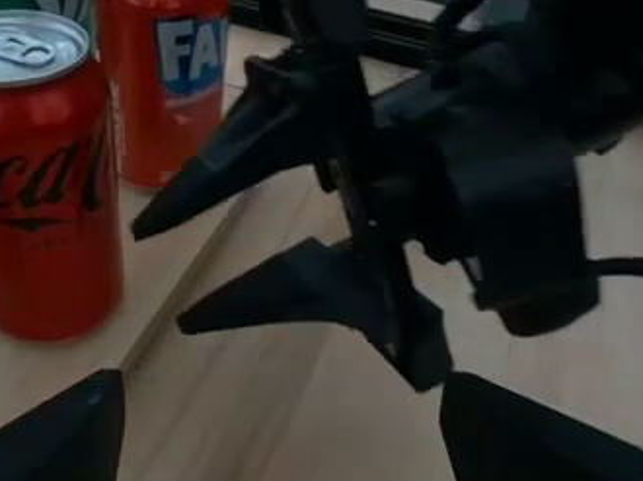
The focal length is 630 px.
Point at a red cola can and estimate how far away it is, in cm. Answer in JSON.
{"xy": [14, 80], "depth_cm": 19.4}
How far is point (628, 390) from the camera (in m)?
0.34
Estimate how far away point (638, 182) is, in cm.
49.3
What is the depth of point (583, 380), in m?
0.34
